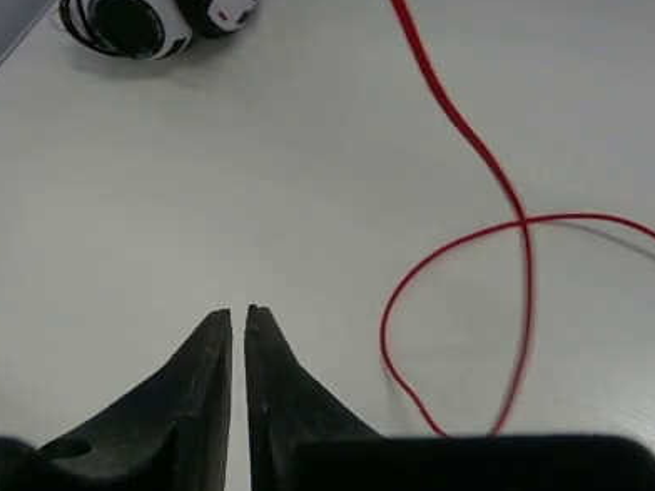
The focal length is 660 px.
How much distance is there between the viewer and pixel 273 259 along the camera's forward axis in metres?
0.43

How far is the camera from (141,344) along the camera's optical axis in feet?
1.39

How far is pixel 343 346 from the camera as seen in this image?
1.264 ft

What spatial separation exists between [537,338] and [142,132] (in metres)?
0.34

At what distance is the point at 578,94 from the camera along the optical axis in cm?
42.6

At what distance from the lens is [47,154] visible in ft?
1.80

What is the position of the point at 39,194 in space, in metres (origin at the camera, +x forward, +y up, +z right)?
(0.526, 0.042, -0.239)

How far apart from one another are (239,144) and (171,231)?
8.3 cm

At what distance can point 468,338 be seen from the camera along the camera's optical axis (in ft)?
1.21

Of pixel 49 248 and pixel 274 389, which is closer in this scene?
pixel 274 389

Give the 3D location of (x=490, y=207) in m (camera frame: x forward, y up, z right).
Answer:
(0.404, 0.022, 0.096)

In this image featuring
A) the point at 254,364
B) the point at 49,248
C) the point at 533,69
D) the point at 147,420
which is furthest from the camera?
the point at 49,248

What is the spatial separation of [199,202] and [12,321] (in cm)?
16.4

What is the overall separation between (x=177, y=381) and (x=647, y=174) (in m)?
0.36

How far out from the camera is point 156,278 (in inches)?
17.64

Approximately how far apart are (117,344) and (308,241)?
0.474 feet

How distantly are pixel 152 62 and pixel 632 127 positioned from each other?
15.01 inches

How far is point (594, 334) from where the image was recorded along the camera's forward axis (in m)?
0.35

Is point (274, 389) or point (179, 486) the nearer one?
point (179, 486)

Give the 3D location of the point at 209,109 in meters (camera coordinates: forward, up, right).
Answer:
(0.516, 0.108, -0.094)

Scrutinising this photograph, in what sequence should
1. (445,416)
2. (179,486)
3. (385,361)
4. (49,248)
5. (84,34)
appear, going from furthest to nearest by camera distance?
(84,34)
(49,248)
(385,361)
(445,416)
(179,486)

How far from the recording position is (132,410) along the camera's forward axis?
0.285 feet

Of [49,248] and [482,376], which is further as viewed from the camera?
[49,248]
